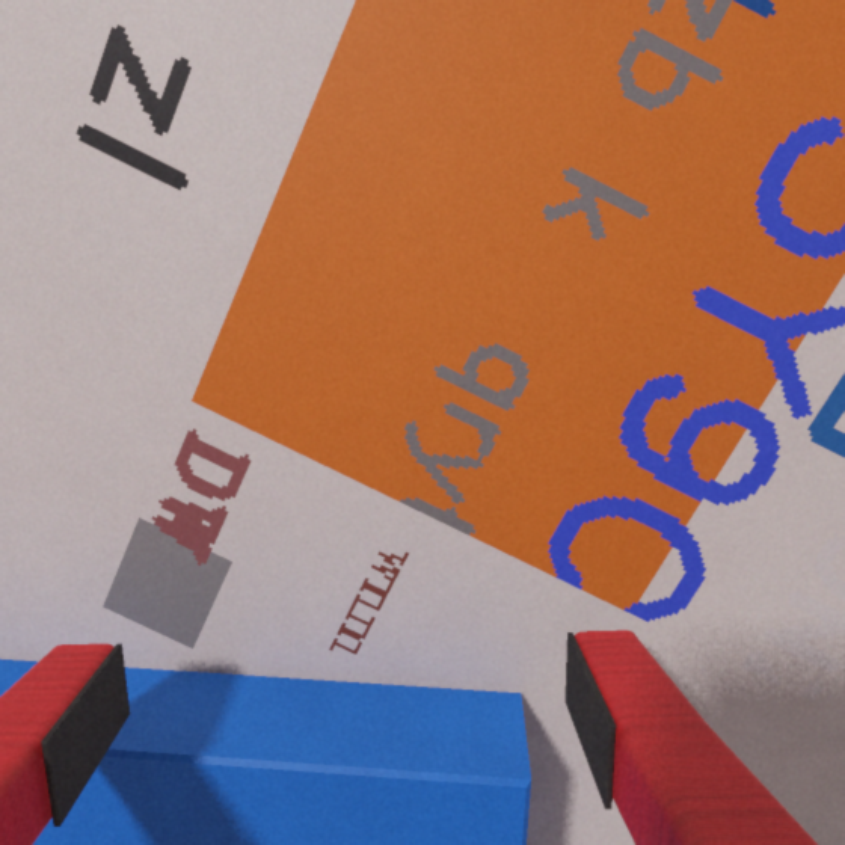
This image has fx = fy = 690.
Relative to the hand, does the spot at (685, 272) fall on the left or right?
right

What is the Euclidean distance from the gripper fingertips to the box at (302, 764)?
0.6 inches

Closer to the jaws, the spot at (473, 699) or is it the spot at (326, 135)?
the spot at (473, 699)

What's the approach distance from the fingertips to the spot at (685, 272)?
0.5 inches

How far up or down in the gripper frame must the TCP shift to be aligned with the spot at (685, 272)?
up 2.4 inches

